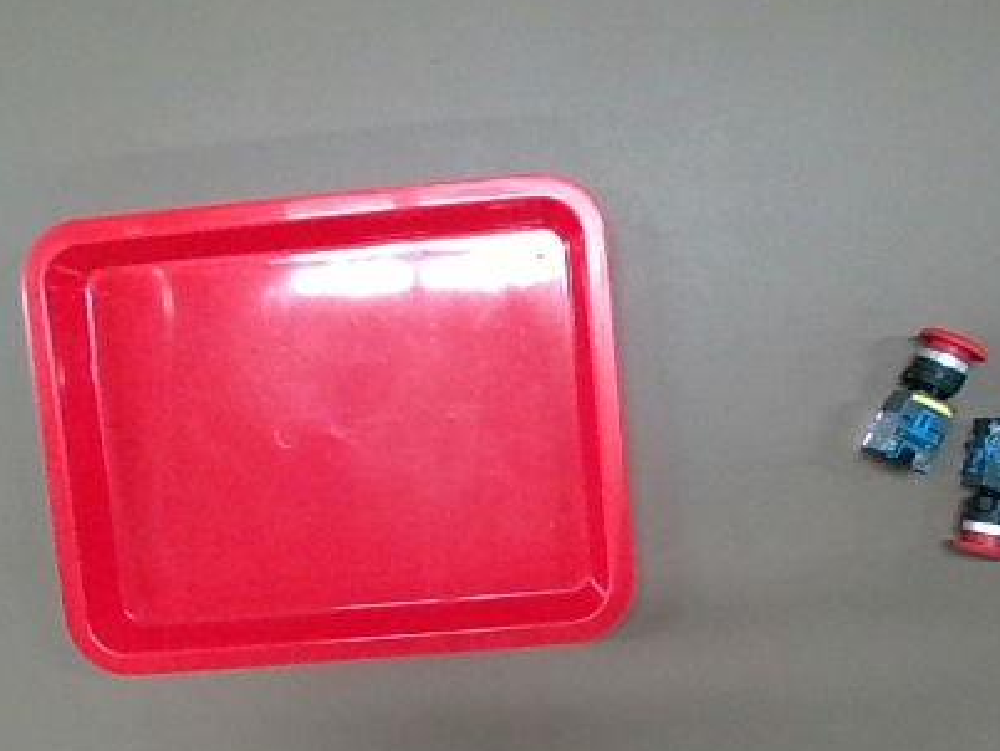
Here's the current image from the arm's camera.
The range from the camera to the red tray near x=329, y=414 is 574 millimetres.
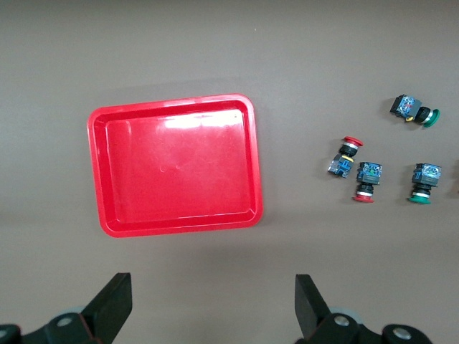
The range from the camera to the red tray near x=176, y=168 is 579 millimetres.
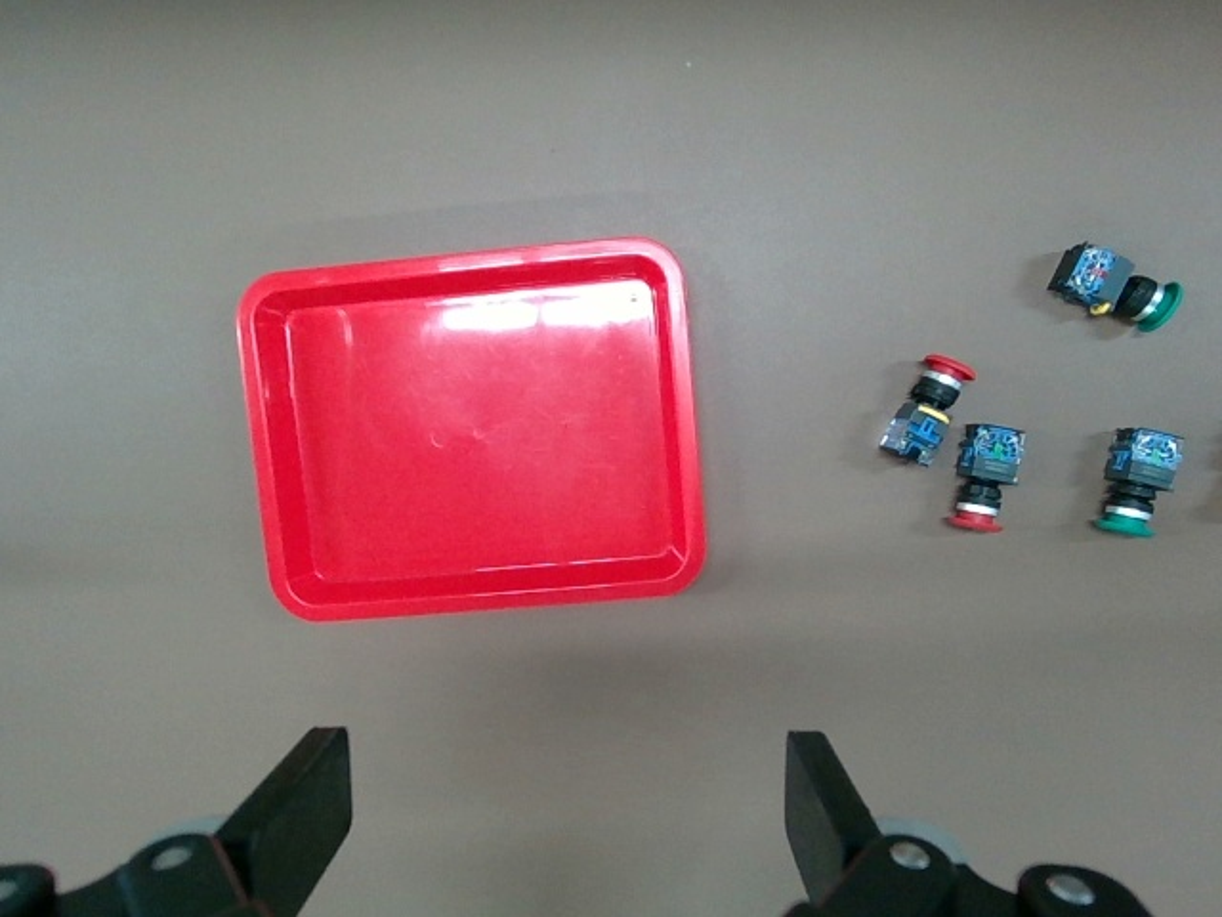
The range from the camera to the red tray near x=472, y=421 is 576 millimetres.
